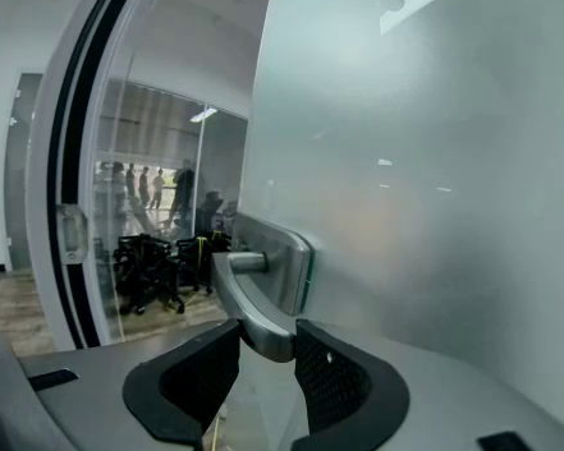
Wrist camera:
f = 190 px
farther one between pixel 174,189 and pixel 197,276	Pixel 174,189
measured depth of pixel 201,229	2.40 m
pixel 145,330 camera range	1.06 m
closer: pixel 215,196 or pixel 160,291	Pixel 160,291
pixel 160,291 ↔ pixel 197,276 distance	0.39 m
